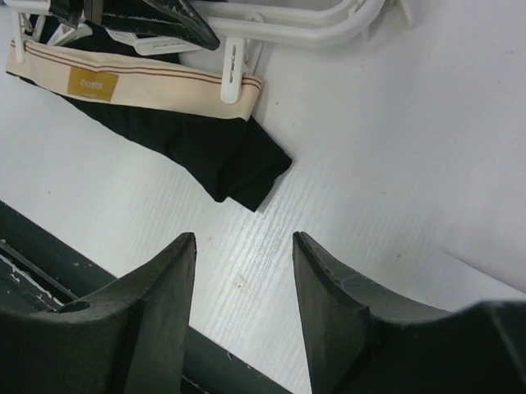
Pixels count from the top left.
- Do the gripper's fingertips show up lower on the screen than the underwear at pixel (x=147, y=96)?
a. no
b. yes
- b
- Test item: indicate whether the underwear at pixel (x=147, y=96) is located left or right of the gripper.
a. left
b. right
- a
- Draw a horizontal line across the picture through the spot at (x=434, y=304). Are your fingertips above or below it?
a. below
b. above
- b
